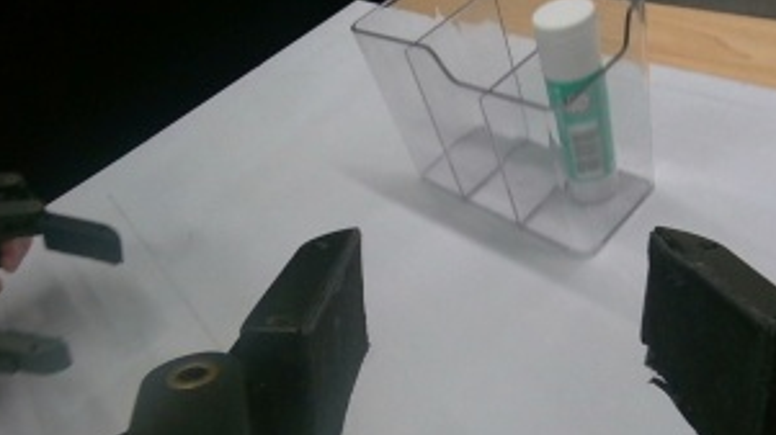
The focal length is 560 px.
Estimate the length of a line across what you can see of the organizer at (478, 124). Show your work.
Actual span ~ 12.9 cm
Edge pixels: (390, 113), (650, 113)
Span in the image = 650 - 390 = 260 px
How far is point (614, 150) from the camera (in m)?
0.236
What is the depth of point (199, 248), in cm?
35.9
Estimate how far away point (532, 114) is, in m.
0.211
